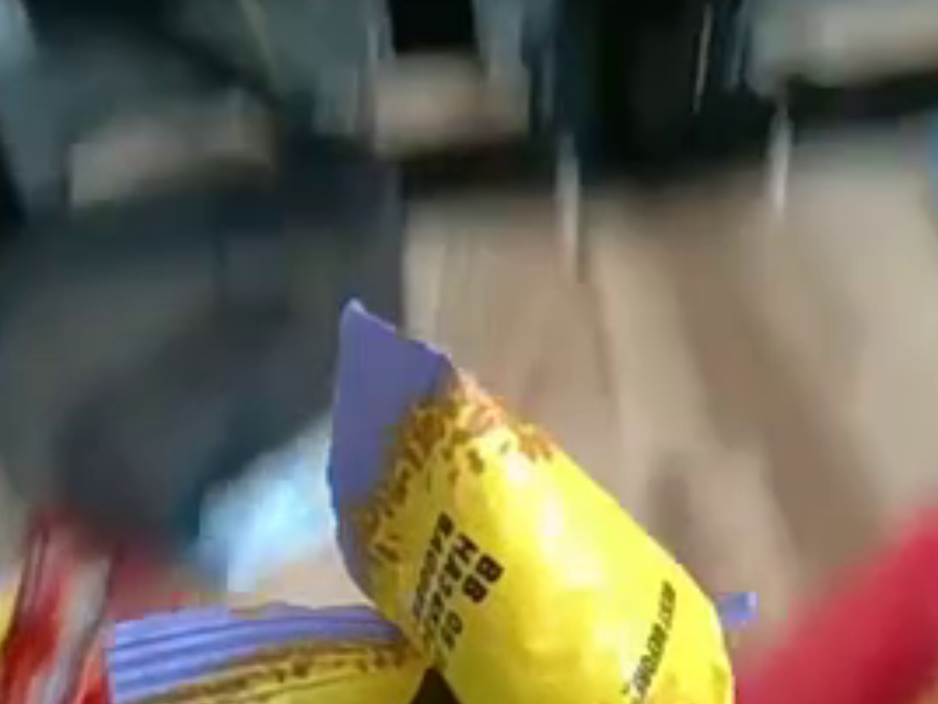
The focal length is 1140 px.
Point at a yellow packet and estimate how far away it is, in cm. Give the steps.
Pixel: (523, 579)
Edges: (417, 643), (650, 537)
Size in pixels = √((650 - 417)² + (643 - 537)²) = 256 px
Real size ≈ 2.1 cm
Depth = focal length × real size / size in pixels = 1140 × 2.1 / 256 = 9.4 cm
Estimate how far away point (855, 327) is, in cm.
49.0
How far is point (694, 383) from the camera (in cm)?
48.2
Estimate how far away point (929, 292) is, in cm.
49.7
